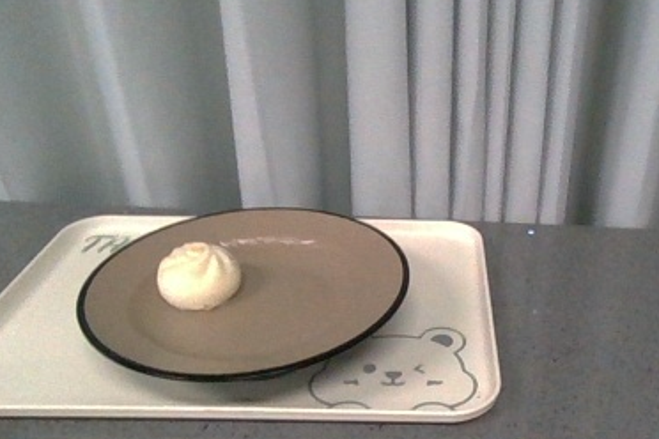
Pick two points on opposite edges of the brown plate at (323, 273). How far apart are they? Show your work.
Physical span ≈ 22.4 cm
Edge pixels: (80, 294), (404, 294)
Apparent span = 404 − 80 = 324 px
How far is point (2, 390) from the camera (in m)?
0.460
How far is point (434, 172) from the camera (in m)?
0.664
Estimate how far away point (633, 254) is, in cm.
64.9
